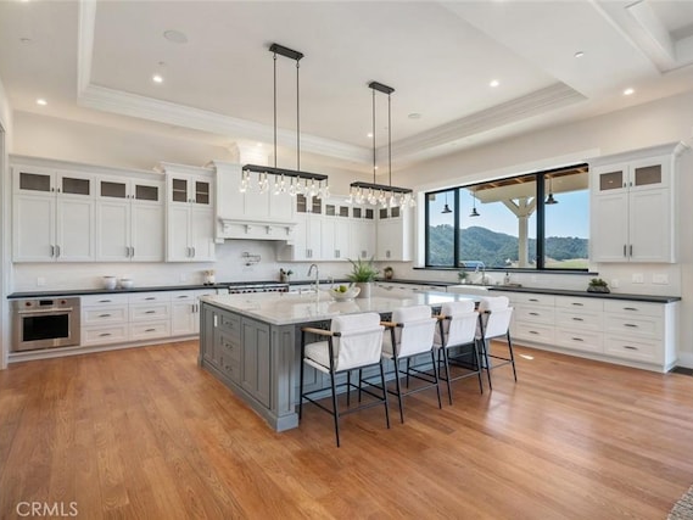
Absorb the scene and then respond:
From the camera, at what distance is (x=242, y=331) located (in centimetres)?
343

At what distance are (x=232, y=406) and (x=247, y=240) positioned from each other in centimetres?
415

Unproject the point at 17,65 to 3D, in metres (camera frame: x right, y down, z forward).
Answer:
(-3.35, -1.99, 3.95)

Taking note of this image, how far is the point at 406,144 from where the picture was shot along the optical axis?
688 centimetres

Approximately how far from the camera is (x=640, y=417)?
2.99 metres

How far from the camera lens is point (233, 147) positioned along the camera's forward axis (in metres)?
6.57

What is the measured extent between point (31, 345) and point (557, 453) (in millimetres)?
5840

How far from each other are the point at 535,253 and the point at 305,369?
176 inches

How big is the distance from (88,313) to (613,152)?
7.29m

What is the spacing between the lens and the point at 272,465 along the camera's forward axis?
239 cm

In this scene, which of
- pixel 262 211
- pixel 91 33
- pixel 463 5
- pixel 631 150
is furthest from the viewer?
pixel 262 211

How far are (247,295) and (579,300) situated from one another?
4.16 m

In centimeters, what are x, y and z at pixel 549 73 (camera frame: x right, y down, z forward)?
(220, -201, 398)

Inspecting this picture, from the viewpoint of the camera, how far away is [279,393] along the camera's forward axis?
2.89 m

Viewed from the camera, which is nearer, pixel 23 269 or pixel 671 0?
pixel 671 0

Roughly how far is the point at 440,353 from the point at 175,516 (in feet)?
9.62

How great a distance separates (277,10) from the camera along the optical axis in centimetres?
328

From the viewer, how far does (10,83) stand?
4.39 m

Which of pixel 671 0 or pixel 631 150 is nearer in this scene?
pixel 671 0

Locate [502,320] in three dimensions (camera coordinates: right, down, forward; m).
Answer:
(1.63, 0.63, 3.86)

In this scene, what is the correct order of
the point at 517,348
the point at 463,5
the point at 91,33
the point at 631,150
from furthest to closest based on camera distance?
the point at 517,348
the point at 631,150
the point at 91,33
the point at 463,5

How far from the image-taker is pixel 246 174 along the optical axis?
3.96 metres
